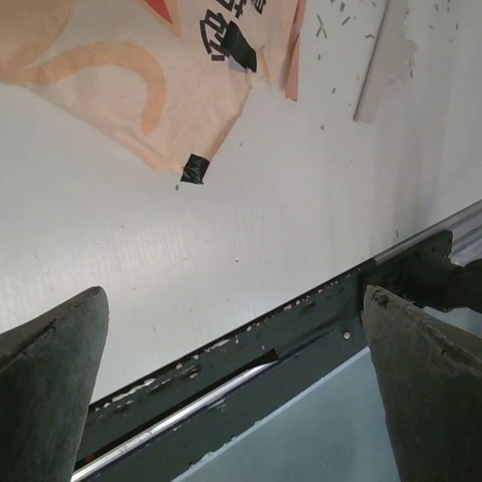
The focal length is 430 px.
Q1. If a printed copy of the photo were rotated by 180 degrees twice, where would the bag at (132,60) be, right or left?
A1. left

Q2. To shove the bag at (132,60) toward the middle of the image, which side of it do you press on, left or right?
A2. left

